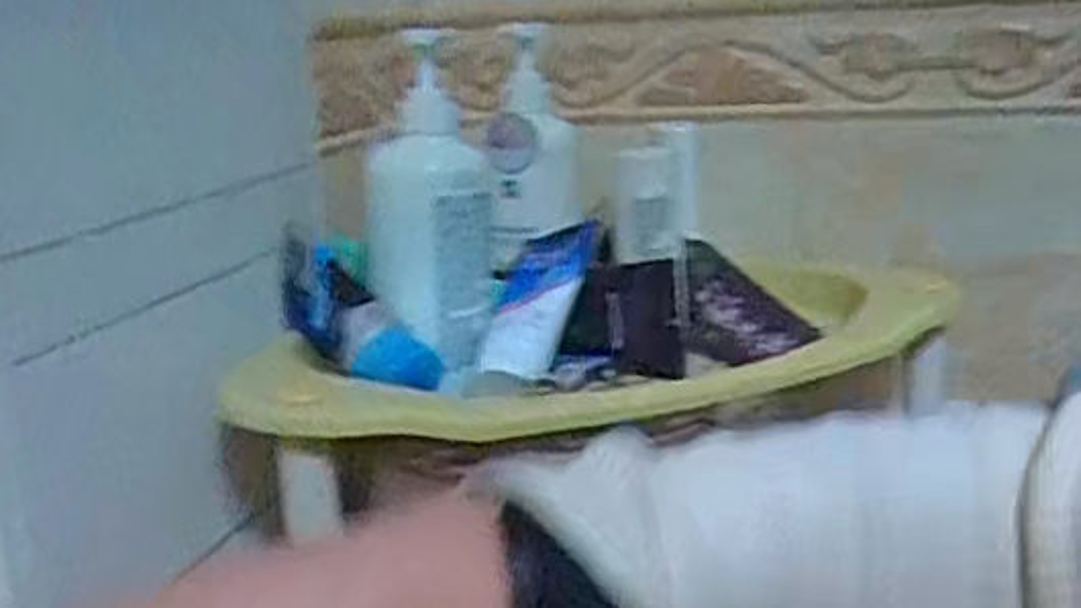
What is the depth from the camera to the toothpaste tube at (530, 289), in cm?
68.6
